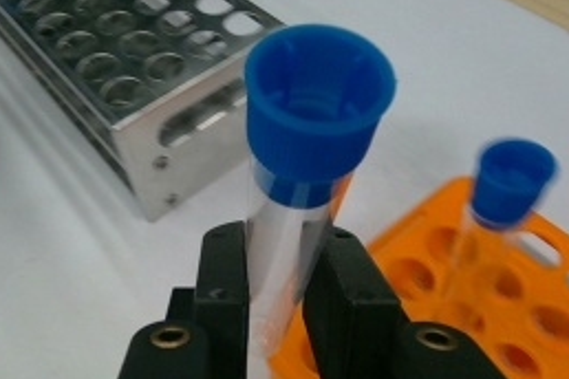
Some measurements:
What's the depth of the blue cap near (517,164) in this frame? Roughly is fine. Around 11 centimeters.
What's your best estimate of how long the blue cap near (517,164) is? Roughly is fine. Around 2 centimeters.
